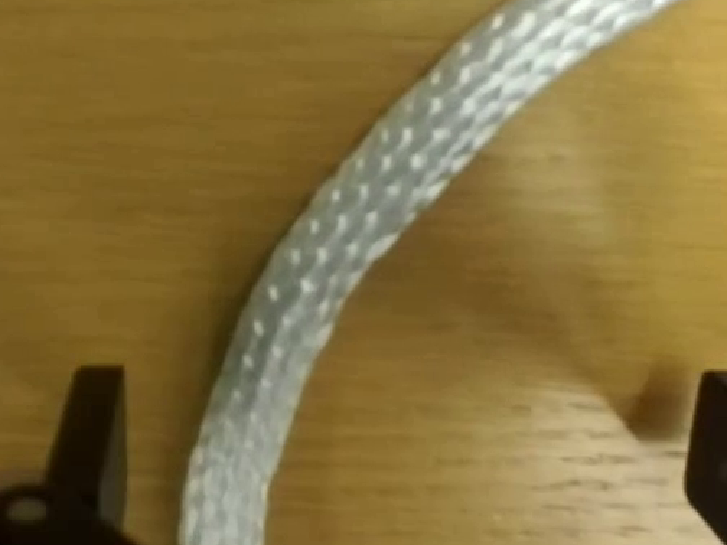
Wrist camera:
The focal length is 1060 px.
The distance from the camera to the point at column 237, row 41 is 0.16 m.
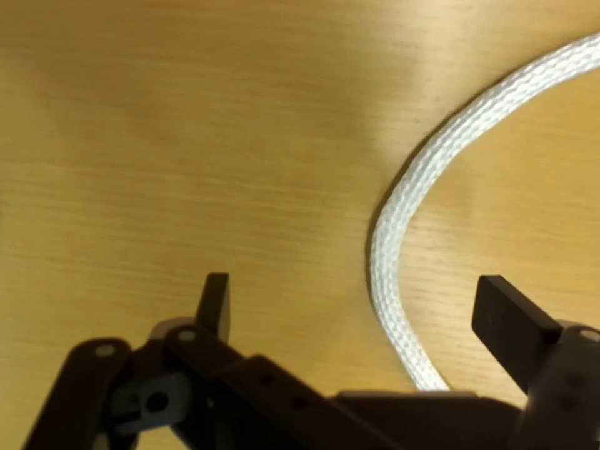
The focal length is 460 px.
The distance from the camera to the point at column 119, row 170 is 0.22 m.
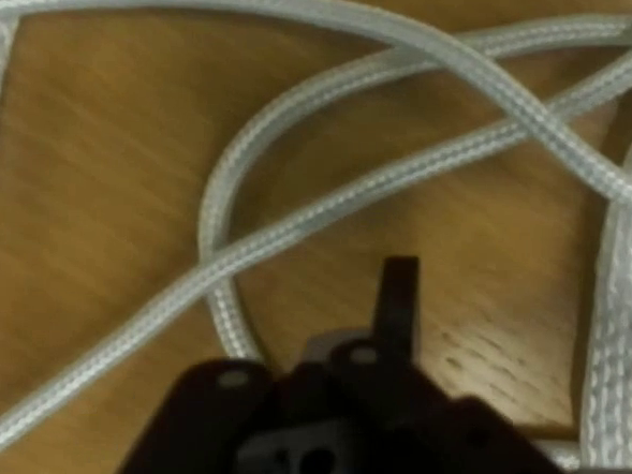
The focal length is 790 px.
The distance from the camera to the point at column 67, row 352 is 0.19 m.
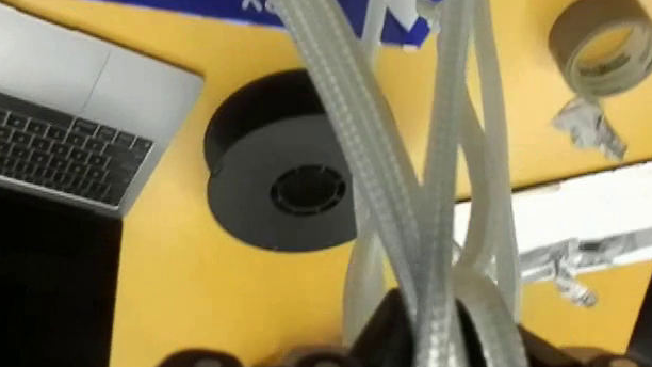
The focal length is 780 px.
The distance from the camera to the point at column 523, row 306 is 1.11 m.
